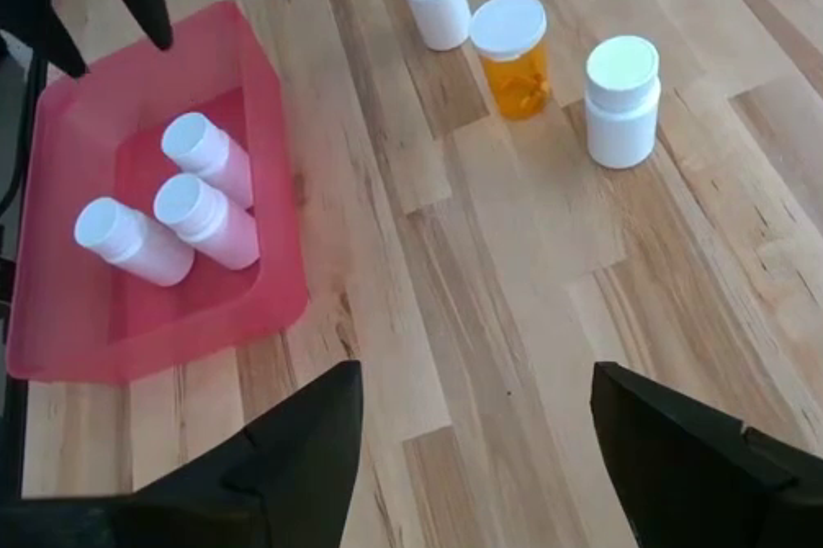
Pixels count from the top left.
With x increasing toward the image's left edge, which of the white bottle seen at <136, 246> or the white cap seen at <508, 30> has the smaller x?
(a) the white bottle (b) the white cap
(b)
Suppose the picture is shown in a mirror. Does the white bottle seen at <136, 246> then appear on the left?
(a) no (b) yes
(a)
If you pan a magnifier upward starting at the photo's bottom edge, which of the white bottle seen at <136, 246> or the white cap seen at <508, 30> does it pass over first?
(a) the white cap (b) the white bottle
(b)
